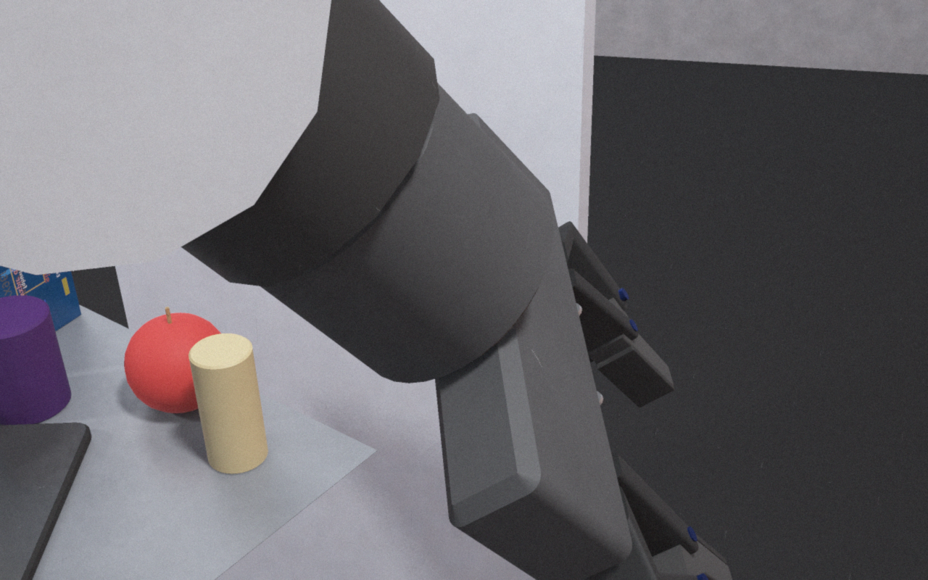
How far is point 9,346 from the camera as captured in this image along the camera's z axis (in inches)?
24.13

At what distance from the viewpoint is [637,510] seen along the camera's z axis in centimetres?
29.6

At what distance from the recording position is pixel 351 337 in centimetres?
25.5

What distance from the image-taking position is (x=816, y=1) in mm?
3521

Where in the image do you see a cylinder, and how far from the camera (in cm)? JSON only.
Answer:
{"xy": [229, 402], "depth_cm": 57.4}

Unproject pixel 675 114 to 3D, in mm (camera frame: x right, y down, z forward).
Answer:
(645, -535, 3305)

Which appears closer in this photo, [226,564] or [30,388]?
[226,564]

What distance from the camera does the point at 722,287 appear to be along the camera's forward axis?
242.1 centimetres

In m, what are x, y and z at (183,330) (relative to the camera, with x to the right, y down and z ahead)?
(-0.162, 0.024, 0.626)

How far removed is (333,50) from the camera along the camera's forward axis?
21.1 cm

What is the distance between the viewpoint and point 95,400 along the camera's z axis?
0.663m

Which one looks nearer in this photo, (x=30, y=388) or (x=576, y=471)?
(x=576, y=471)

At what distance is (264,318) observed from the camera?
1.169 metres

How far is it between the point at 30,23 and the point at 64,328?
0.606 m

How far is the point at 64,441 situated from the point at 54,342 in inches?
2.43

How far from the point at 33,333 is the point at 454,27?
424 millimetres

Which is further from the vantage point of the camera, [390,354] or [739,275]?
[739,275]

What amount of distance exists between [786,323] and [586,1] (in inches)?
63.55
